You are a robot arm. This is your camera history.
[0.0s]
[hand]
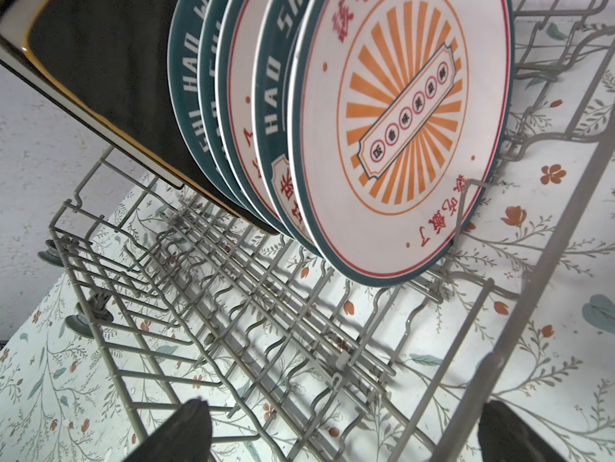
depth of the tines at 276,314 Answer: That's 286 mm.
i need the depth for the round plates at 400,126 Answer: Roughly 173 mm.
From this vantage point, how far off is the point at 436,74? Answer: Estimated at 176 mm.
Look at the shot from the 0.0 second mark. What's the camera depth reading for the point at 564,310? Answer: The point at 564,310 sits about 174 mm away.
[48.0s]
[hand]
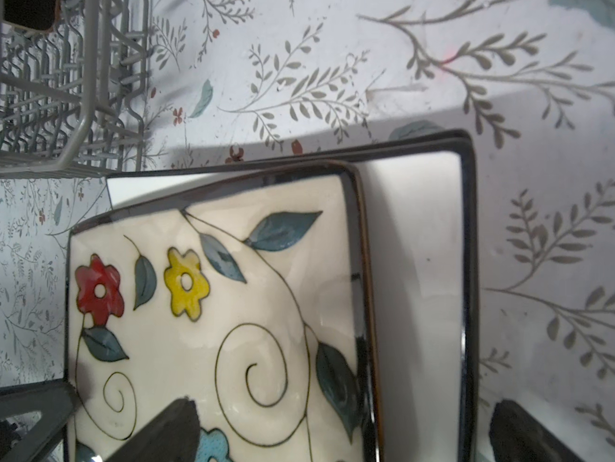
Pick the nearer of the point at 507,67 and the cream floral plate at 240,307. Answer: The point at 507,67 is closer to the camera.
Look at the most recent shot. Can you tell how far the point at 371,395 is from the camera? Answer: Roughly 96 mm.
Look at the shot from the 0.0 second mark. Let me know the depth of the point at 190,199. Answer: Roughly 435 mm from the viewpoint.
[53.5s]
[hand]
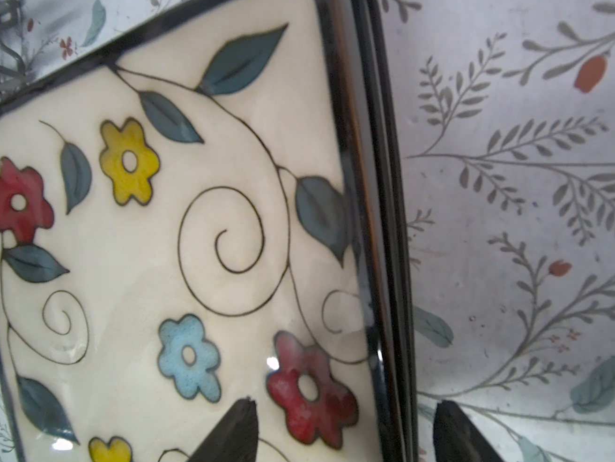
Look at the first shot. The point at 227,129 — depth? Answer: Close to 168 mm.
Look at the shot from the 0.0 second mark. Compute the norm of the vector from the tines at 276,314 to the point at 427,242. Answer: Roughly 148 mm.
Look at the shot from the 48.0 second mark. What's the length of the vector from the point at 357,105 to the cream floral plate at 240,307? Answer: 97 mm or so.
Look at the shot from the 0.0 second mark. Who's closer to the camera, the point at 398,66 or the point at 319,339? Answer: The point at 398,66 is closest.
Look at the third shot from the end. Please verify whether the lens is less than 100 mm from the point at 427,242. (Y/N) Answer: N
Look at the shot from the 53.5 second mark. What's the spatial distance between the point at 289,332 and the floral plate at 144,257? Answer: Somewhere around 75 mm.
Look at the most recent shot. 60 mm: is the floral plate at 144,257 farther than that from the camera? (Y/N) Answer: Y
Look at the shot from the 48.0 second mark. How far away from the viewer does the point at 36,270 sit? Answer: About 412 mm.
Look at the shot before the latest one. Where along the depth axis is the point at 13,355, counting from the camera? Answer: 471 mm or so.
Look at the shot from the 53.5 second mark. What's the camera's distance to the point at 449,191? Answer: Depth: 115 mm.
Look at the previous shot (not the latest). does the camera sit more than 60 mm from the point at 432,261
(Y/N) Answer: Y
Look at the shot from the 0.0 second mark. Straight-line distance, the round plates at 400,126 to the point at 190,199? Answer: Straight line: 332 mm.
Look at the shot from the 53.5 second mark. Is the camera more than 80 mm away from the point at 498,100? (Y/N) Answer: Y
